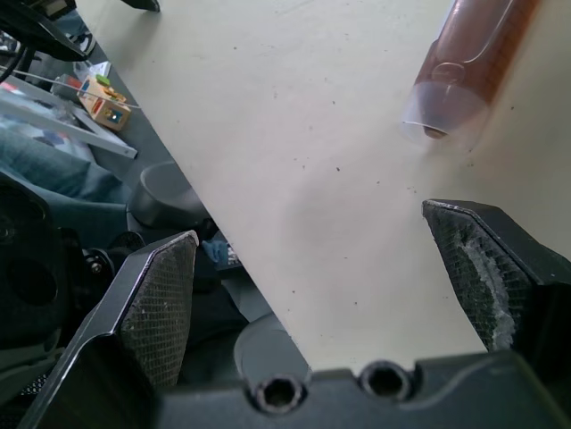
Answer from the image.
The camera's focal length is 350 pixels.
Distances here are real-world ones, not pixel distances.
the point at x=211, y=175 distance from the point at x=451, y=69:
4.8 inches.
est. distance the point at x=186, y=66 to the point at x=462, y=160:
7.0 inches.
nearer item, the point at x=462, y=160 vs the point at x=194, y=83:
The point at x=462, y=160.
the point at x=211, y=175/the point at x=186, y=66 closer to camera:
The point at x=211, y=175.
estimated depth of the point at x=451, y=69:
4.3 inches.
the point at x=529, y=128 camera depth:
4.4 inches.
